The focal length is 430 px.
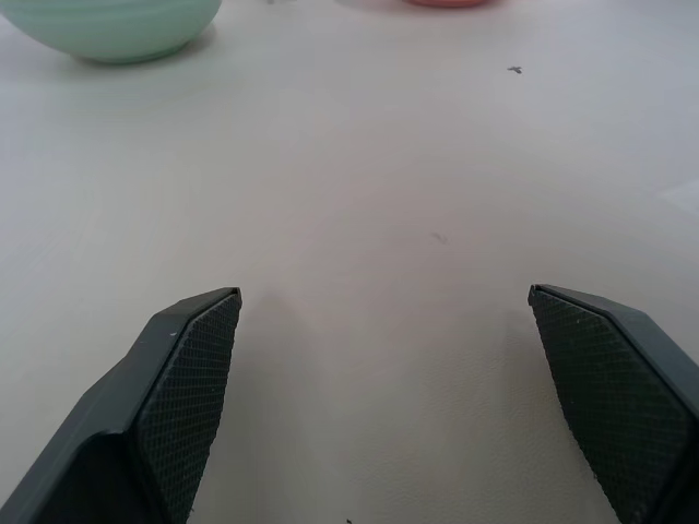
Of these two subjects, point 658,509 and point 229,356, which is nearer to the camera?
point 658,509

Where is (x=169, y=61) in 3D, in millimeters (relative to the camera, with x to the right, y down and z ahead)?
(-105, -117, 246)

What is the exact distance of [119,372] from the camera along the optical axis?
64 millimetres

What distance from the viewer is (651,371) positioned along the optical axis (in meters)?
0.063

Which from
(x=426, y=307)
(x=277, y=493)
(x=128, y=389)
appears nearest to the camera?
(x=128, y=389)

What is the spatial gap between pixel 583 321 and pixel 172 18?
0.240 meters

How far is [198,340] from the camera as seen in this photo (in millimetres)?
76

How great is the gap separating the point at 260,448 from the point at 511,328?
0.065m

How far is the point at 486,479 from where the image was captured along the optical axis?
83 mm

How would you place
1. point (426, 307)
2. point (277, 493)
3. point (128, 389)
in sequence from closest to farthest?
point (128, 389) < point (277, 493) < point (426, 307)

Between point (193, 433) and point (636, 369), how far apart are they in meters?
0.071

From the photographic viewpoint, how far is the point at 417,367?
0.101 m

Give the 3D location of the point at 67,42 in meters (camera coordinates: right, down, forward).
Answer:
(-0.142, -0.111, 0.213)

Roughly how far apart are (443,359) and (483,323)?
15 mm

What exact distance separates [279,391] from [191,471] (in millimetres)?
29

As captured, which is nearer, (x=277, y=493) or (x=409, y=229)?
(x=277, y=493)

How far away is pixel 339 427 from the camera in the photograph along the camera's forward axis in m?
0.092

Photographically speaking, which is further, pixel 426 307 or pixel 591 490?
pixel 426 307

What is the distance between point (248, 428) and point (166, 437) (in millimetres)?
30

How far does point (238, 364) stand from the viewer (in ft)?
0.336

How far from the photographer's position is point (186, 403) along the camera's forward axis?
0.228ft

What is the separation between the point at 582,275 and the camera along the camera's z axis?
0.118 meters

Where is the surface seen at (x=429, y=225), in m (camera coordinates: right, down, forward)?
(0.025, -0.012, 0.137)
